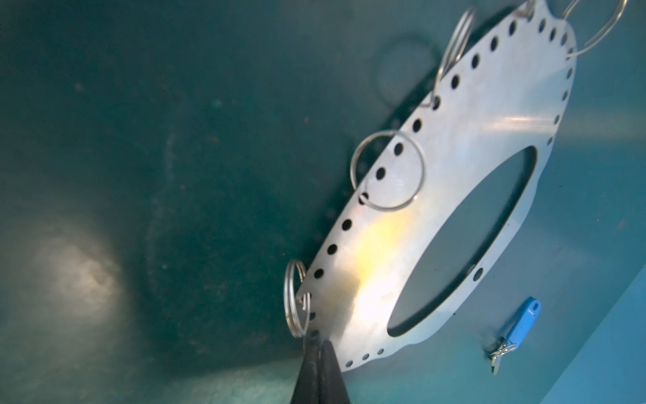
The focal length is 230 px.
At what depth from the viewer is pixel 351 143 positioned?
0.236 feet

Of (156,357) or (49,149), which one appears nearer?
(49,149)

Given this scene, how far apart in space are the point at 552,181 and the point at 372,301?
0.136 m

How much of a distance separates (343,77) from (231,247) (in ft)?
0.185

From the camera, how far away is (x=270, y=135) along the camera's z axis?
6.1cm

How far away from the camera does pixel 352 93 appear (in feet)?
0.218

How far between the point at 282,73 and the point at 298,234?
4.3 cm

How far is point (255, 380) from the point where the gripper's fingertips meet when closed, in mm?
26

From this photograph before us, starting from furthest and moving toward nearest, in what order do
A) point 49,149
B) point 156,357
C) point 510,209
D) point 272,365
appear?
point 510,209
point 272,365
point 156,357
point 49,149

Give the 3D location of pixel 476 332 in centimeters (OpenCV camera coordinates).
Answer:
(12.1, 7.6, 17.2)

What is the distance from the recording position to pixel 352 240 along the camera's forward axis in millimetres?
84

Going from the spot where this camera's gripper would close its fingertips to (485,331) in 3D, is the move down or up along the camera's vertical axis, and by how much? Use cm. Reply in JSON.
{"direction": "down", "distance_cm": 2.8}

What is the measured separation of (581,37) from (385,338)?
0.506ft

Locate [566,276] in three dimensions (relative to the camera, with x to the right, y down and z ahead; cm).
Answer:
(23.9, 4.5, 21.6)

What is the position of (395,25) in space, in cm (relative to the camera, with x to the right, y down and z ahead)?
(2.2, -5.3, 6.5)

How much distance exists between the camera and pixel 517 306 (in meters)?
0.189

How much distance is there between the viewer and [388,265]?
0.318 ft

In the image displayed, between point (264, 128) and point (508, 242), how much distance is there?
160mm

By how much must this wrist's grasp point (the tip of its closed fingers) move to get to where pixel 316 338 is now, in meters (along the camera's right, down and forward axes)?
(0.000, -0.007, 0.001)

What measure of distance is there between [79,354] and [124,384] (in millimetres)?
16

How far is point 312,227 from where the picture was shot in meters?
0.077

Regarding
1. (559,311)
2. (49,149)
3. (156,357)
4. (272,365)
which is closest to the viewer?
(49,149)

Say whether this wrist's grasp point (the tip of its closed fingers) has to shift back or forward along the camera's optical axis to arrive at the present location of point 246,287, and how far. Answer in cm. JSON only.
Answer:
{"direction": "back", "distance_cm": 1.9}

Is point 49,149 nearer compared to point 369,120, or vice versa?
point 49,149

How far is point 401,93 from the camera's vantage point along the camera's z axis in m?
0.073

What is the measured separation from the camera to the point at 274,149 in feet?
0.207

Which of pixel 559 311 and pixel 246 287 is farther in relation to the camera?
pixel 559 311
